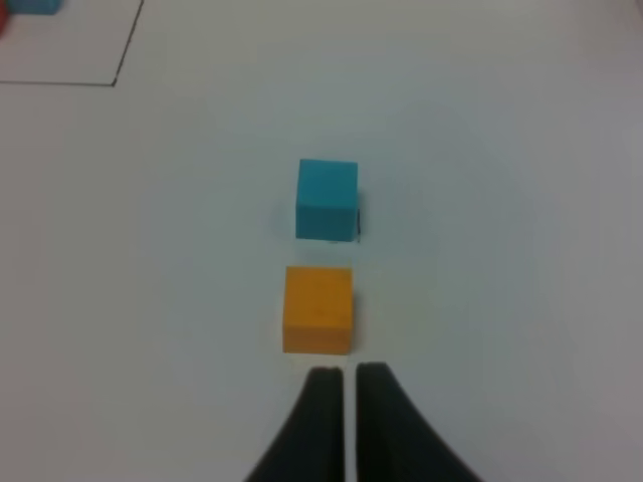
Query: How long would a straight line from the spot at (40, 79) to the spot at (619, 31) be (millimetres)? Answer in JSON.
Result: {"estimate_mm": 525}
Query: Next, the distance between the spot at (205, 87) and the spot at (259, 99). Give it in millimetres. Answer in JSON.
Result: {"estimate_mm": 48}
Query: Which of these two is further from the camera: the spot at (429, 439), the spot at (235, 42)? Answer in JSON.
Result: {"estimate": "spot at (235, 42)"}
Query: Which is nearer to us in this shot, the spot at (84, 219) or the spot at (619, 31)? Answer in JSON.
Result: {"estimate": "spot at (84, 219)"}
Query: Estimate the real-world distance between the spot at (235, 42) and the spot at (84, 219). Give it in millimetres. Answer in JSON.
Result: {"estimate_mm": 223}
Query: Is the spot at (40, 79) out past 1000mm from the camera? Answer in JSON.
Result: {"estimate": false}
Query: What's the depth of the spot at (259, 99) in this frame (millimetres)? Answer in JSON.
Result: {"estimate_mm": 512}
